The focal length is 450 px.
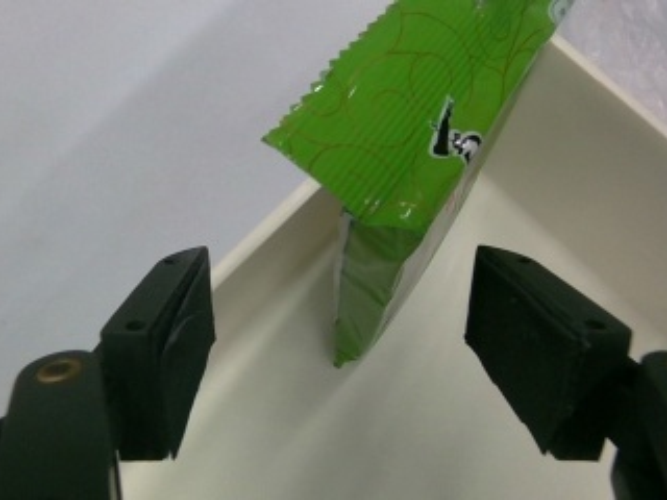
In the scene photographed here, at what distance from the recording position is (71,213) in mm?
195

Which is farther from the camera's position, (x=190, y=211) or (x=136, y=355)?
(x=190, y=211)

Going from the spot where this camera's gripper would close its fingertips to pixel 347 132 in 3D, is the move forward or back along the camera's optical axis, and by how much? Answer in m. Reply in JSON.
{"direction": "back", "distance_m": 0.035}

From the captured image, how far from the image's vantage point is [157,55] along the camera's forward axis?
8.70 inches

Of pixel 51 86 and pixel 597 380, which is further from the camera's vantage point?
pixel 51 86

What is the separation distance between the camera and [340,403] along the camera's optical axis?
19.8 centimetres

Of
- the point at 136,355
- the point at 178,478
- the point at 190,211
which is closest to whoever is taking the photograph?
the point at 136,355

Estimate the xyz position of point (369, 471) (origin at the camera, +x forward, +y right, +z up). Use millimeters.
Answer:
(194, 15, -95)

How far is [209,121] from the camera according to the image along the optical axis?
0.219m

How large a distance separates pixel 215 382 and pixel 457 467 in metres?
0.112

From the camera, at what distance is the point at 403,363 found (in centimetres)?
20.7

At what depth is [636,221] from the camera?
0.193 m

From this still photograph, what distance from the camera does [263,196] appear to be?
0.216 m

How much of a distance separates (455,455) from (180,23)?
248mm

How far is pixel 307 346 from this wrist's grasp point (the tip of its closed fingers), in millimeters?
96

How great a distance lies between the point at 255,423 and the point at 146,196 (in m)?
0.114

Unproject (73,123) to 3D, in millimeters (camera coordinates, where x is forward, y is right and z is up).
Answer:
(204, -124, 60)

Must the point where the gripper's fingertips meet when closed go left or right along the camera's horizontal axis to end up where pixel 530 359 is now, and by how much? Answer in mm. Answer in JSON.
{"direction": "right", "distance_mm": 33}

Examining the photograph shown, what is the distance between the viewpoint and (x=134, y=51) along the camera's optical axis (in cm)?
21.9

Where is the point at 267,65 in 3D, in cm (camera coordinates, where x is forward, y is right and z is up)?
(23.2, -3.5, 9.6)

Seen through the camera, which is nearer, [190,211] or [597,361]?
[597,361]

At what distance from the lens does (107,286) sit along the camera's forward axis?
0.192 metres

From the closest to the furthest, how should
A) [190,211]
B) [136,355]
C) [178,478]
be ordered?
[136,355] < [178,478] < [190,211]

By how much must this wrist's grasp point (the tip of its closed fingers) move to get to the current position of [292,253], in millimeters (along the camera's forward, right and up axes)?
(68, -17, 5)

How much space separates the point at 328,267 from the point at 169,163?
0.091 metres

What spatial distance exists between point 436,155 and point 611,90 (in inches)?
4.63

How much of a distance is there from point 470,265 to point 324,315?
75mm
